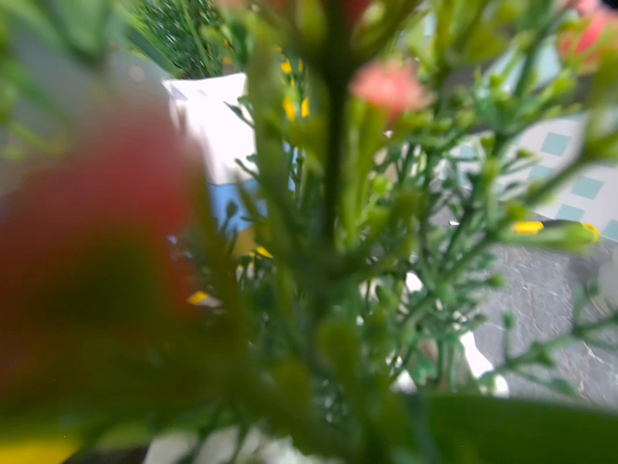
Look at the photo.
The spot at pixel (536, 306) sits 27.9 centimetres from the camera.
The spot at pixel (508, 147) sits 6.6 centimetres from the camera.
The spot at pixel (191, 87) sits 19.5 centimetres from the camera.
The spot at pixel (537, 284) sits 29.9 centimetres from the camera.
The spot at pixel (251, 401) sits 4.9 centimetres from the camera.
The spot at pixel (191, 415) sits 7.0 centimetres from the camera.
